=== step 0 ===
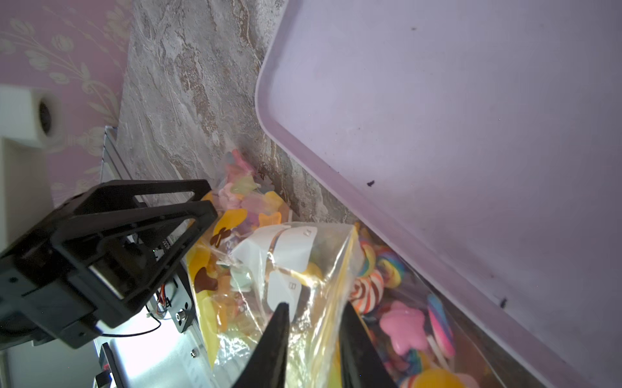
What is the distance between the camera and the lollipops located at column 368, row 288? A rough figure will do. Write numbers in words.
thirteen centimetres
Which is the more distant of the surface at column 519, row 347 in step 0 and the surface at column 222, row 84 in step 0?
the surface at column 222, row 84 in step 0
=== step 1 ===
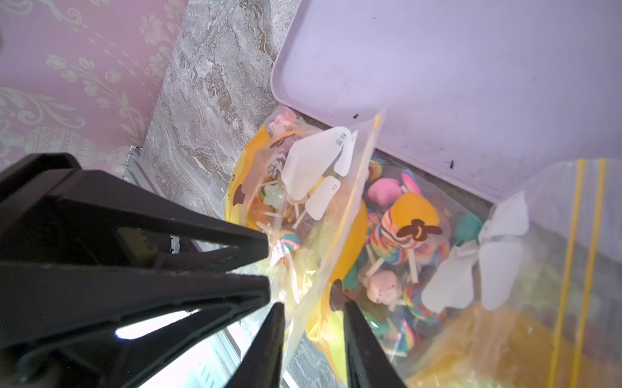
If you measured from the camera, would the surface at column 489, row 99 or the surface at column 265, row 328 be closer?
the surface at column 265, row 328
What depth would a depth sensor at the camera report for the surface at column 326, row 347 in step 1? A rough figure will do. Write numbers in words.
fourteen centimetres
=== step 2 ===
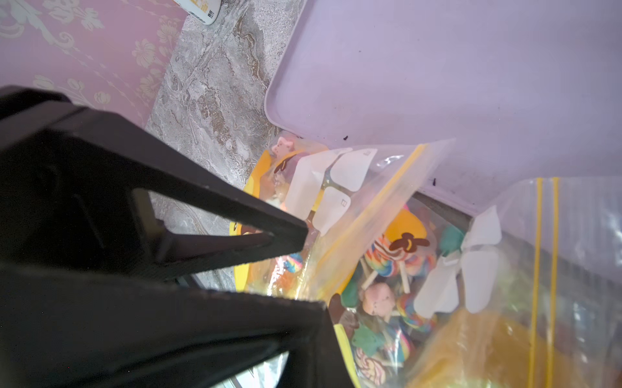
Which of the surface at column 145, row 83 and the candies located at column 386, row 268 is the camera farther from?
the surface at column 145, row 83
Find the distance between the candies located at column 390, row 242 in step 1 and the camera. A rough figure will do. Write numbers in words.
fourteen centimetres
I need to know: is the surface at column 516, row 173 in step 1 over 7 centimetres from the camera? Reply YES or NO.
YES
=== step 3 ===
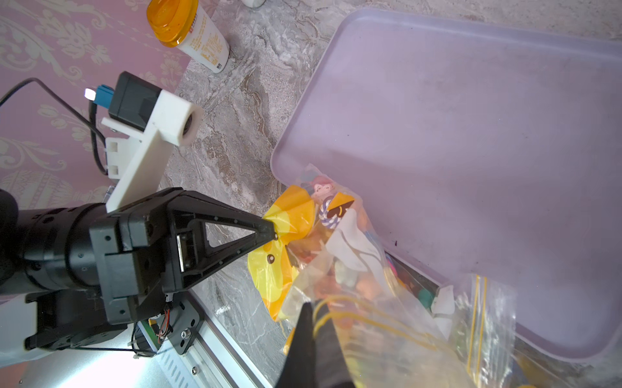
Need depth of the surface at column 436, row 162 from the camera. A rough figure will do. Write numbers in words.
twenty-five centimetres
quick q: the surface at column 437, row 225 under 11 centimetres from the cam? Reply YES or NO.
NO
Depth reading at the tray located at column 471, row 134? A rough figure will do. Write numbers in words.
twenty-four centimetres
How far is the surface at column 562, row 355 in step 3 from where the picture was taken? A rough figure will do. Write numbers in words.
eighteen centimetres
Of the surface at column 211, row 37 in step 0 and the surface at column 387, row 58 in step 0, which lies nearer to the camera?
the surface at column 387, row 58 in step 0
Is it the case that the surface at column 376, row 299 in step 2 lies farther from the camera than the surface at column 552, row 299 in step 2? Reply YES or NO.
YES
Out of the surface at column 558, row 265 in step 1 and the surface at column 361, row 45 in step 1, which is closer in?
the surface at column 558, row 265 in step 1
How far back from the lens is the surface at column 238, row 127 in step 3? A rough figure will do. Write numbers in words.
thirty-nine centimetres
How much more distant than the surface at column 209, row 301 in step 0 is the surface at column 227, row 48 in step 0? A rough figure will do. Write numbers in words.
eight centimetres
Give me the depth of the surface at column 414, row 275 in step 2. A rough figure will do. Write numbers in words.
thirteen centimetres
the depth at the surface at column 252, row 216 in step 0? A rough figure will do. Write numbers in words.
fifteen centimetres
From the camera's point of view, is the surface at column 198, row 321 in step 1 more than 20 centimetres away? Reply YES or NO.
NO
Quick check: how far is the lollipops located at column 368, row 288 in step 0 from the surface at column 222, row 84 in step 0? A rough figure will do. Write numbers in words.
twenty-three centimetres
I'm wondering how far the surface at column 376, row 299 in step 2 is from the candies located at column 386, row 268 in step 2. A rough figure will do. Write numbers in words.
two centimetres
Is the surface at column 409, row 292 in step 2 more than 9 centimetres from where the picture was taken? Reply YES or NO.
YES
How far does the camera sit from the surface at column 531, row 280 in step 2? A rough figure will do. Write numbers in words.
eleven centimetres
